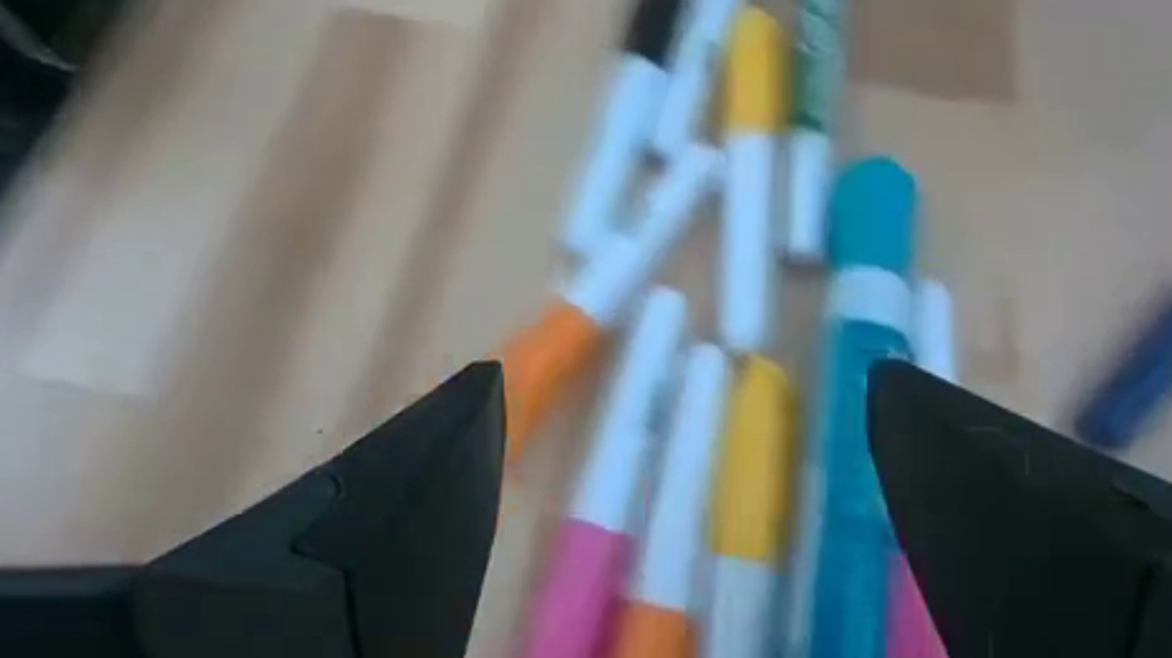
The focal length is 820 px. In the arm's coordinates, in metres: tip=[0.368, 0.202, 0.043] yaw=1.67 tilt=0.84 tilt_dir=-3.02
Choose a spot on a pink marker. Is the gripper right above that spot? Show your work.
Pink marker: at (580, 596)
Going straight down, the gripper lands at: (670, 467)
Gap right in the picture: about -0.016 m
Gap up in the picture: about -0.022 m
Picture right, in the arm's axes = (cos(yaw), sin(yaw)) = (cos(1.67), sin(1.67)) = (-0.099, 0.995)
Picture up, in the arm's axes = (-sin(yaw), cos(yaw)) = (-0.995, -0.099)
Move = gap right * picture right + gap up * picture up = -0.016 * (-0.099, 0.995) + (-0.022) * (-0.995, -0.099) = (0.023, -0.014) m
Target = tip + move = (0.368, 0.202) + (0.023, -0.014) = (0.391, 0.188) m
Distance to move = sqrt(0.023^2 + (-0.014)^2) = 0.027 m
Lined up (within 0.02 m)? 0.027 >= 0.02, so no
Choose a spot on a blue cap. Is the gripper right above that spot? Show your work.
Blue cap: at (875, 187)
Going straight down, the gripper lands at: (670, 467)
Gap right in the picture: about 0.045 m
Gap up in the picture: about 0.057 m
Picture right, in the arm's axes = (cos(yaw), sin(yaw)) = (cos(1.67), sin(1.67)) = (-0.099, 0.995)
Picture up, in the arm's axes = (-sin(yaw), cos(yaw)) = (-0.995, -0.099)
Move = gap right * picture right + gap up * picture up = 0.045 * (-0.099, 0.995) + 0.057 * (-0.995, -0.099) = (-0.061, 0.039) m
Target = tip + move = (0.368, 0.202) + (-0.061, 0.039) = (0.307, 0.241) m
Distance to move = sqrt((-0.061)^2 + 0.039^2) = 0.072 m
Lined up (within 0.02 m)? 0.072 >= 0.02, so no
